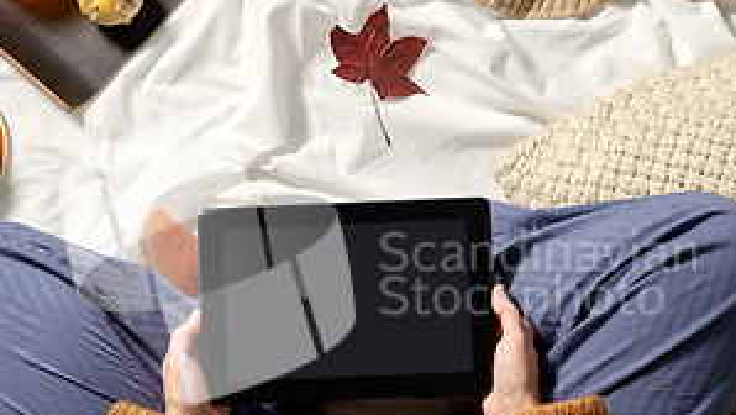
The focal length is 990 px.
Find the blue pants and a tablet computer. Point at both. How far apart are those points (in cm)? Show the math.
Blue pants: at (561, 275), depth: about 78.7 cm
Tablet computer: at (347, 300), depth: about 74.6 cm
Difference across the image: about 17.1 cm
Depth difference = 78.7 - 74.6 = 4.1 cm
Total distance = sqrt(difference across the image^2 + depth difference^2) = sqrt(17.1^2 + 4.1^2) = 17.6 cm
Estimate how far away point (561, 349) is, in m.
0.78
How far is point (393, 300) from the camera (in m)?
0.74
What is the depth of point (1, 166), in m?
0.91
